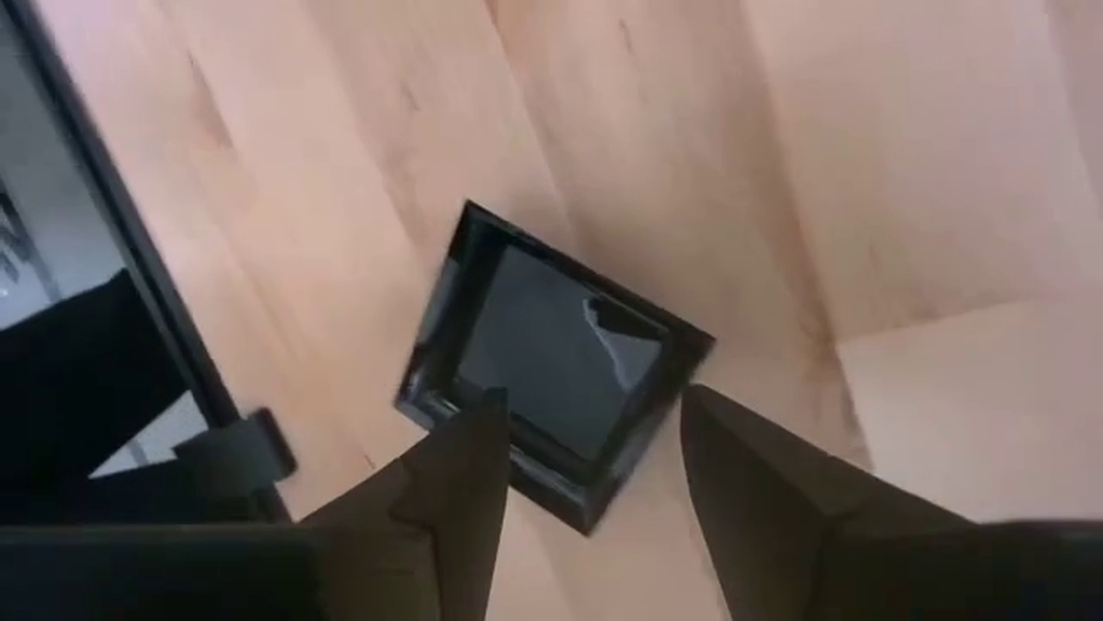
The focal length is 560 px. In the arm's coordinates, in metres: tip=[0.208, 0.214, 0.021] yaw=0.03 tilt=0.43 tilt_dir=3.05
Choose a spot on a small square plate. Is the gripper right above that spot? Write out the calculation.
Small square plate: pixel (552, 373)
Spot straight below the gripper: (638, 364)
Gap right in the picture: about -0.021 m
Gap up in the picture: about -0.006 m
Picture right, in the arm's axes = (cos(yaw), sin(yaw)) = (cos(0.03), sin(0.03)) = (1.000, 0.030)
Picture up, in the arm's axes = (-sin(yaw), cos(yaw)) = (-0.030, 1.000)
Move = gap right * picture right + gap up * picture up = -0.021 * (1.000, 0.030) + (-0.006) * (-0.030, 1.000) = (-0.021, -0.007) m
Target = tip + move = (0.208, 0.214) + (-0.021, -0.007) = (0.187, 0.207) m
Distance to move = sqrt((-0.021)^2 + (-0.007)^2) = 0.022 m
Lined up (within 0.02 m)? 0.022 >= 0.02, so no
